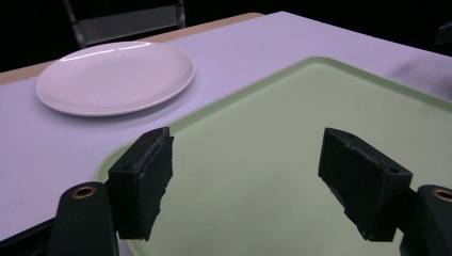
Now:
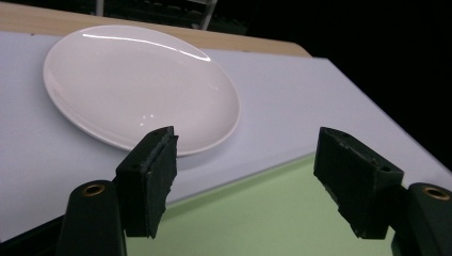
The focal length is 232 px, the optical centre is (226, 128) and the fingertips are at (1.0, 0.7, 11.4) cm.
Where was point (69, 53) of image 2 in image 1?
[55, 75]
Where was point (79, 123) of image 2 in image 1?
[79, 111]
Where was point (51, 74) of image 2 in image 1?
[44, 90]
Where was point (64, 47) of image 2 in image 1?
[49, 72]
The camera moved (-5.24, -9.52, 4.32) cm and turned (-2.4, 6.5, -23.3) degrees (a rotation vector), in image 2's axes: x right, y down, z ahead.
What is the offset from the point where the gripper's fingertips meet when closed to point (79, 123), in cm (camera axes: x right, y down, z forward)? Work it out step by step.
In image 1: (79, 111)
Lens distortion: small
With the camera's turn undone = (79, 111) rotated by (2.4, -6.5, 23.3) degrees = (61, 32)
Disparity in y = 32 - 123 = -91 px
Pixels from centre = 32 - 128 = -96 px
Depth = (focal length * move down - pixels from centre * move ahead) / disparity = (232 * (-9.52) - (-96) * 4.32) / (-91) = (-2208.64 - (-414.72)) / (-91) = -1793.92 / (-91) = 19.7 cm
Right of the camera = (x - centre x) * depth / focal length = (79 - 226) * 19.7 / 232 = -12.5 cm
Down from the camera = (y - centre y) * depth / focal length = (123 - 128) * 19.7 / 232 = -0.4 cm
From the fingertips = (right, down, depth) - fingertips = (-12.5, -0.4, 19.7) - (1.0, 0.7, 11.4) = (-13.5, -1.1, 8.3) cm
Would the fingertips close on that exact spot? no
